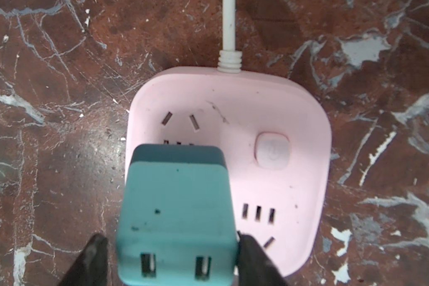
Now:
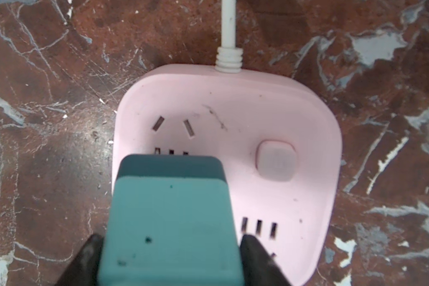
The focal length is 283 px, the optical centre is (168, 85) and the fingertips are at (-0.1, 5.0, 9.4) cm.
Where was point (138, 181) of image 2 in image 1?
[148, 165]
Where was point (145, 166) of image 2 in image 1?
[155, 153]
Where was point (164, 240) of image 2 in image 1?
[171, 211]
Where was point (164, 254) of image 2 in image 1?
[171, 222]
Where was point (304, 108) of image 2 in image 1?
[297, 103]
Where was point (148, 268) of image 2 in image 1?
[157, 233]
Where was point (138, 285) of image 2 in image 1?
[149, 247]
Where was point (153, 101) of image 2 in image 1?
[162, 98]
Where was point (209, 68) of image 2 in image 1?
[212, 69]
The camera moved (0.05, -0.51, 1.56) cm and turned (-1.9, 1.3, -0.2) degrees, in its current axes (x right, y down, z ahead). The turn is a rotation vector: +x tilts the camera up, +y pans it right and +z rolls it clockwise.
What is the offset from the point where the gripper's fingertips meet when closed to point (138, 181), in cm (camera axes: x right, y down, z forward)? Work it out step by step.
Match in image 1: (148, 165)
Lens distortion: small
Corrected for the turn = (148, 165) rotated by (1.9, -1.3, 0.2) degrees = (141, 155)
Parallax in y = 155 - 181 = -26 px
Pixels from centre = 155 - 85 = 70 px
Depth = (focal length × move down - pixels from centre × move ahead) / parallax = (283 × (-0.51) - 70 × 1.56) / (-26) = (-144.33 - 109.2) / (-26) = -253.53 / (-26) = 9.8 cm
Right of the camera ≈ -1.0 cm
Down from the camera ≈ 3.1 cm
From the fingertips = (right, down, depth) - fingertips = (-1.0, 3.1, 9.8) - (-0.1, 5.0, 9.4) = (-0.9, -1.9, 0.4) cm
Would the fingertips close on that exact spot? maybe
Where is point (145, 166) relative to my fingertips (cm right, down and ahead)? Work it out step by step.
Match in image 1: (155, 153)
Lens distortion: small
Corrected for the turn = (155, 153) rotated by (1.9, -1.3, 0.2) degrees = (148, 143)
Parallax in y = 143 - 166 = -23 px
Pixels from centre = 143 - 85 = 58 px
Depth = (focal length × move down - pixels from centre × move ahead) / parallax = (283 × (-0.51) - 58 × 1.56) / (-23) = (-144.33 - 90.48) / (-23) = -234.81 / (-23) = 10.2 cm
Right of the camera ≈ -0.8 cm
Down from the camera ≈ 2.7 cm
From the fingertips = (right, down, depth) - fingertips = (-0.8, 2.7, 10.2) - (-0.1, 5.0, 9.4) = (-0.7, -2.3, 0.8) cm
Would the fingertips close on that exact spot? no
